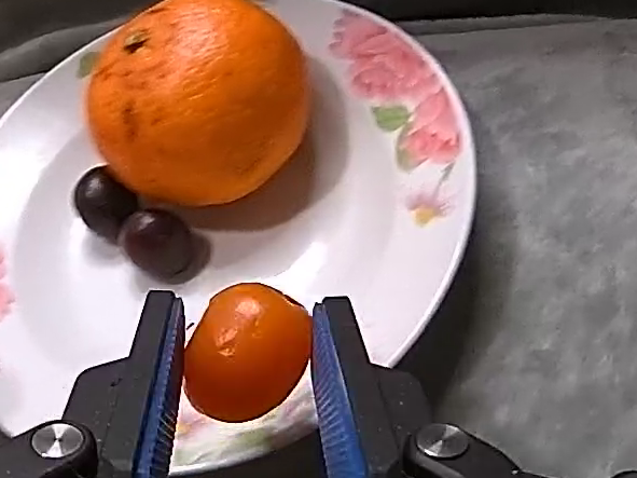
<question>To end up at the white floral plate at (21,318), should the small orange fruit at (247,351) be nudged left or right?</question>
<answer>Left.</answer>
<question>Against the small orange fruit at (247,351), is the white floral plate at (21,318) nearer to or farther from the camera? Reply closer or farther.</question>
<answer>Farther.</answer>
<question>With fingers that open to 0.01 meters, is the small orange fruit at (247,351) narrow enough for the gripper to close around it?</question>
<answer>No.</answer>
